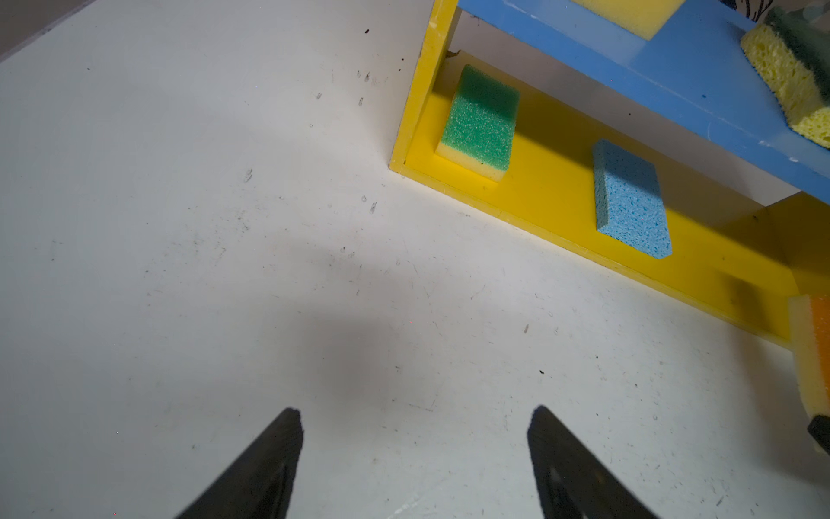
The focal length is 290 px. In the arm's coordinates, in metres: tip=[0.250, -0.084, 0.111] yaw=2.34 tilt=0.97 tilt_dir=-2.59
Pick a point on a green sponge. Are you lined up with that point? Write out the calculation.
Green sponge: pixel (480, 122)
Going straight down, the gripper lands at: (365, 415)
Error right in the picture ~ 0.088 m
Error up in the picture ~ 0.233 m
Picture right, in the arm's axes = (cos(yaw), sin(yaw)) = (cos(2.34), sin(2.34)) = (-0.696, 0.718)
Picture up, in the arm's axes = (-sin(yaw), cos(yaw)) = (-0.718, -0.696)
Move = error right * picture right + error up * picture up = 0.088 * (-0.696, 0.718) + 0.233 * (-0.718, -0.696) = (-0.229, -0.099) m
Target = tip + move = (0.250, -0.084) + (-0.229, -0.099) = (0.021, -0.183) m
Distance to move = sqrt((-0.229)**2 + (-0.099)**2) = 0.249 m
Lined up (within 0.02 m)? 0.249 >= 0.02, so no
